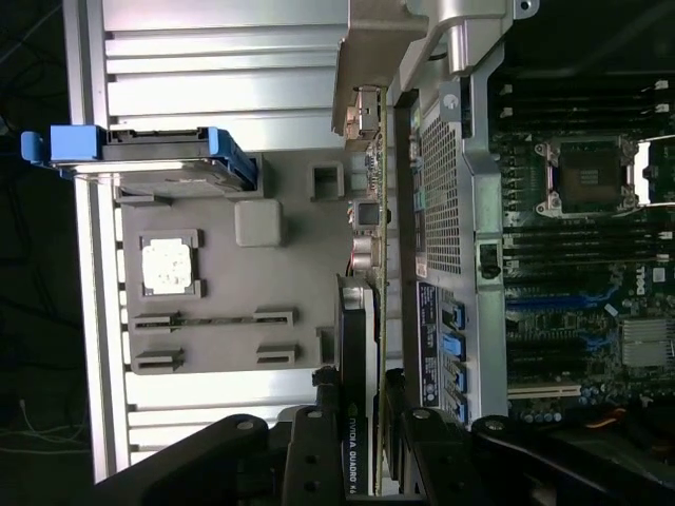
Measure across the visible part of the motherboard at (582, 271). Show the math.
Physical size ~ 30.6 cm
Opposite edges: (582, 80), (582, 406)
Size in pixels = 406 - 80 = 326 px
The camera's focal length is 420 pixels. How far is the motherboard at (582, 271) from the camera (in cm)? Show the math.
Distance = focal length * physical size / size in pixels = 420 * 30.6 / 326 = 39.4 cm
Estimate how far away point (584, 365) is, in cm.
39.4
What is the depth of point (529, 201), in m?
0.39
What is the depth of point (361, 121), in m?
0.15
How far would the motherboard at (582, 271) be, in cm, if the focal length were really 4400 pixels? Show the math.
Distance = focal length * physical size / size in pixels = 4400 * 30.6 / 326 = 413.0 cm
